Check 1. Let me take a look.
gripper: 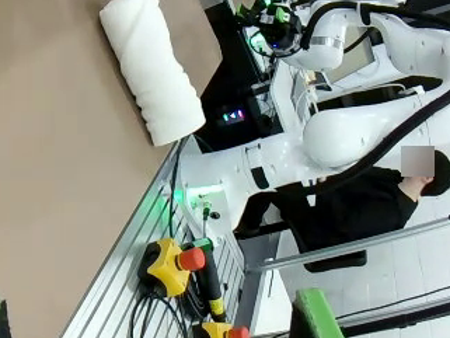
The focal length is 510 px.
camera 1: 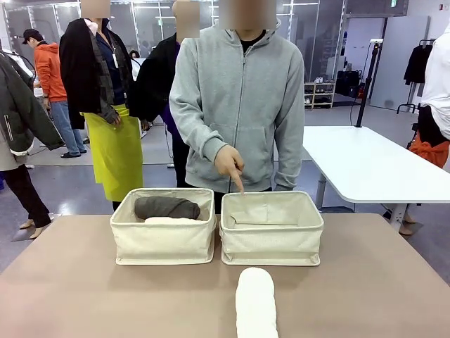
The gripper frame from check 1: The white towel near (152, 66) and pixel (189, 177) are four hundred eighty-eight millimetres apart.
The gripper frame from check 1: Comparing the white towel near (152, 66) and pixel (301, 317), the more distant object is the white towel near (152, 66).
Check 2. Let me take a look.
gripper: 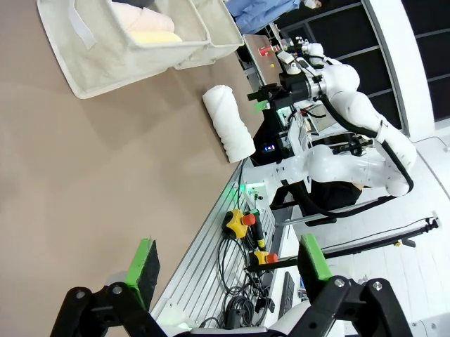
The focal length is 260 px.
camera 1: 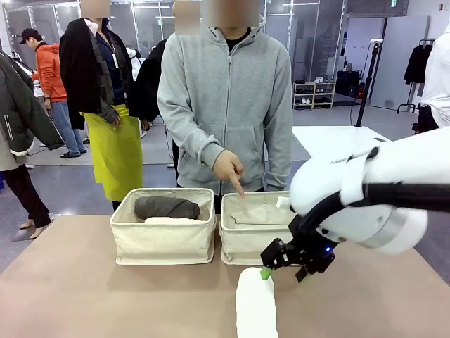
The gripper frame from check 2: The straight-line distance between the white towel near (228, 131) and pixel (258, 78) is one thousand five hundred ninety-four millimetres.
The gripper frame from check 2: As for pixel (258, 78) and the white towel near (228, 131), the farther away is pixel (258, 78).
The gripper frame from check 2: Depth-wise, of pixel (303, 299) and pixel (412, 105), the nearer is pixel (303, 299).
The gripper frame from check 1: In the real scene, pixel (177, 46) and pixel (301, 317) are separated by eight hundred twenty-five millimetres, point to point.
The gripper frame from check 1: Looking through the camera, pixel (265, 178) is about one thousand seventy-one millimetres away.
